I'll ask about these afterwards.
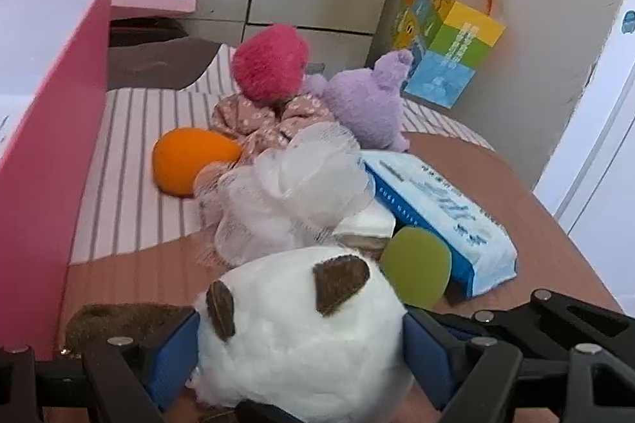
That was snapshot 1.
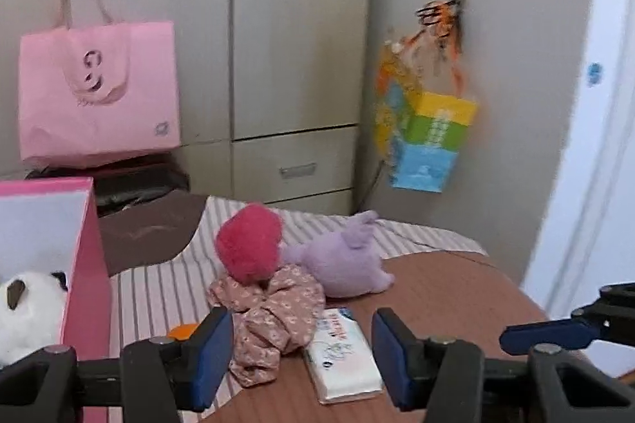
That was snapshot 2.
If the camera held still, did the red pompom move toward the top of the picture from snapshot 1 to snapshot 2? no
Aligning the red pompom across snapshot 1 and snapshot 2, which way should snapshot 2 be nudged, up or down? up
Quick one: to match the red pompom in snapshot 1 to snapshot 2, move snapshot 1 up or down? down
